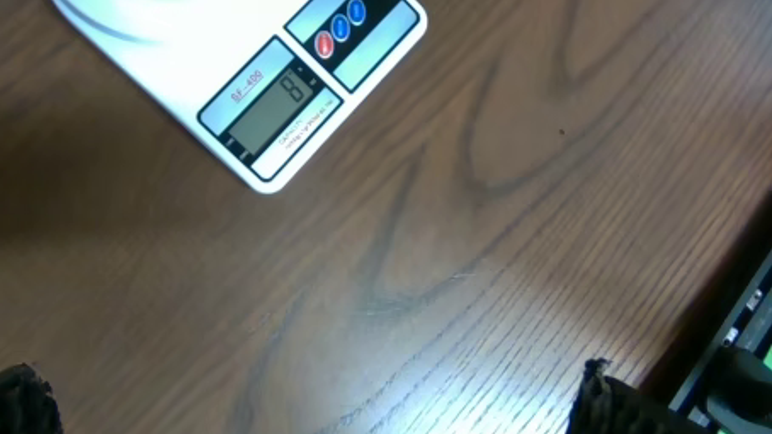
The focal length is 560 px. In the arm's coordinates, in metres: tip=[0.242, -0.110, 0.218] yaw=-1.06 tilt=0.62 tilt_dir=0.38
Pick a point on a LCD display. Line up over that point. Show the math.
LCD display: pixel (267, 97)
Spot straight below the gripper: (275, 333)
Offset right in the image ≈ -0.009 m
Offset up in the image ≈ 0.132 m
Image right, in the arm's axes = (cos(yaw), sin(yaw)) = (cos(-1.06), sin(-1.06)) = (0.489, -0.872)
Image up, in the arm's axes = (-sin(yaw), cos(yaw)) = (0.872, 0.489)
Move = offset right × image right + offset up × image up = -0.009 × (0.489, -0.872) + 0.132 × (0.872, 0.489) = (0.111, 0.072) m
New position = tip + move = (0.242, -0.110) + (0.111, 0.072) = (0.353, -0.038) m
Length of the move = √(0.111² + 0.072²) = 0.132 m
Lined up before moving (within 0.02 m)? 0.132 ≥ 0.02, so no
